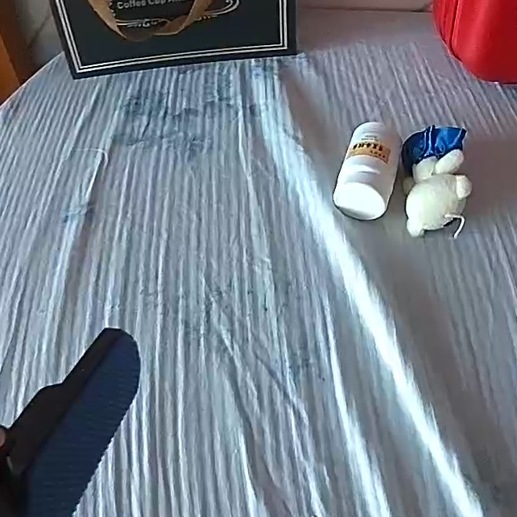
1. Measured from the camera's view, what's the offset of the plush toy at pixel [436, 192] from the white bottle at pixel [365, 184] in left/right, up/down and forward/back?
right: 5.6 cm; down: 0.6 cm; back: 1.0 cm
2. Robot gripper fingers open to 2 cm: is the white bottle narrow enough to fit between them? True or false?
false
